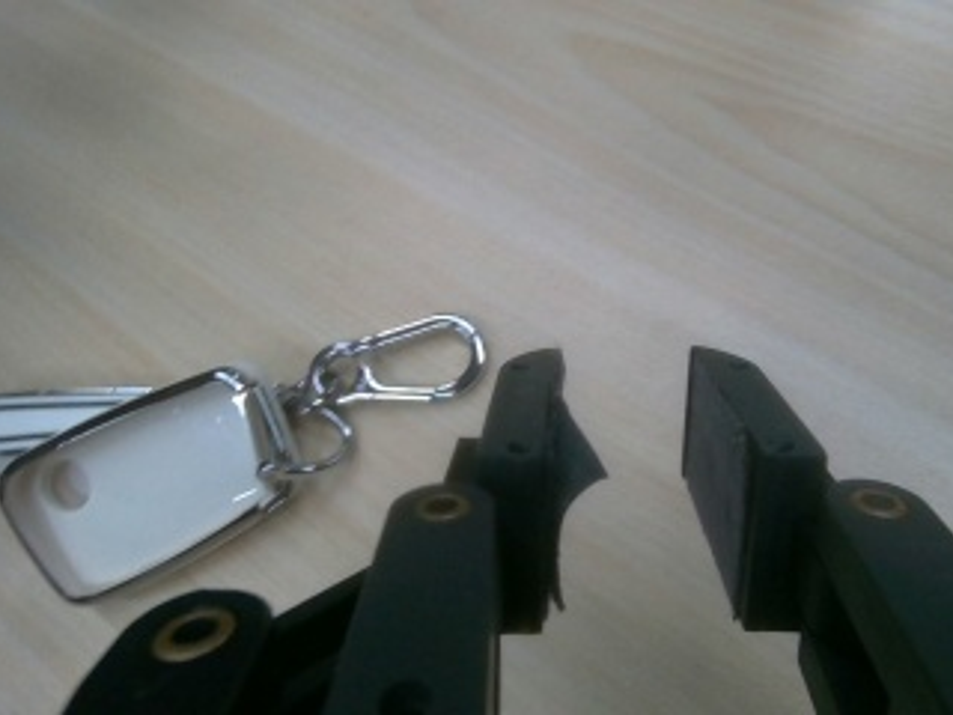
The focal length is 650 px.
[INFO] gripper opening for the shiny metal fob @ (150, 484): 4 centimeters.
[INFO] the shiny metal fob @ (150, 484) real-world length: 7 centimeters.
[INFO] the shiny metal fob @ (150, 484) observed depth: 16 centimeters.
